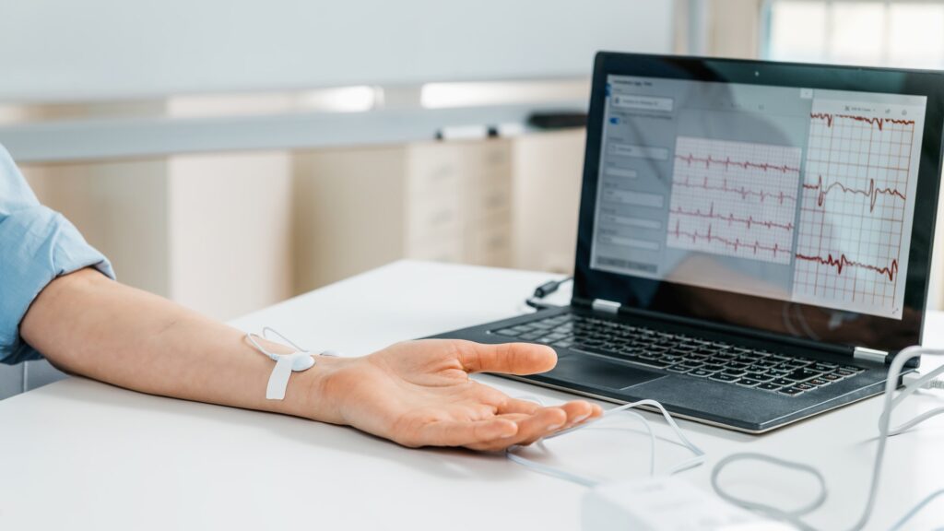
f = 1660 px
How long would the laptop keyboard located at (x=683, y=353) be if I held it up to a ruler? Measure in millimetres. Roughly is fine. It measures roughly 260mm.
Where along the depth axis is the laptop keyboard located at (x=683, y=353), counting from the camera? Measure in millimetres. Roughly is fine. Approximately 1159mm.
